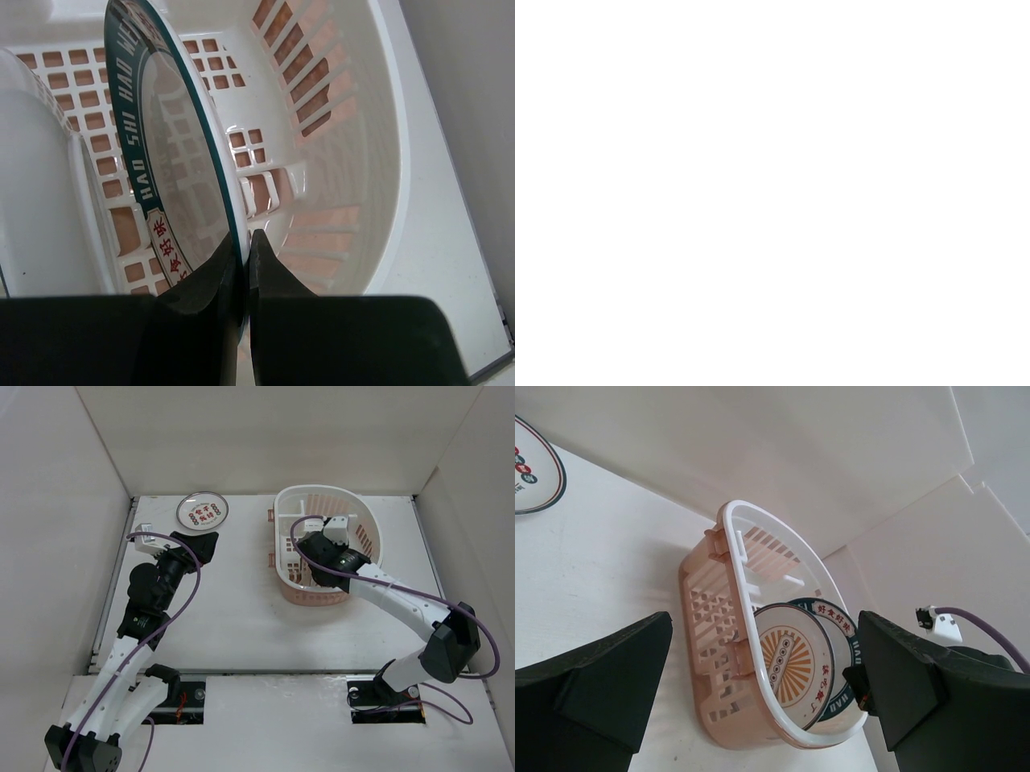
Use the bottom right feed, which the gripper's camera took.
Query: How deep is the orange sunburst plate at [792, 659] relative to the fingertips, in the gripper's pointing direction in cm? Answer in JSON.
Result: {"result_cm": 12.2}
Query: What's the horizontal offset of the orange sunburst plate at [792, 659] from the tool tip in this view in cm? Answer in JSON. Count right as positive.
Result: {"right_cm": 3.3}
Query: quick check: the rack at [716, 627] left or right of the tool tip
Answer in JSON.
Result: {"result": "left"}
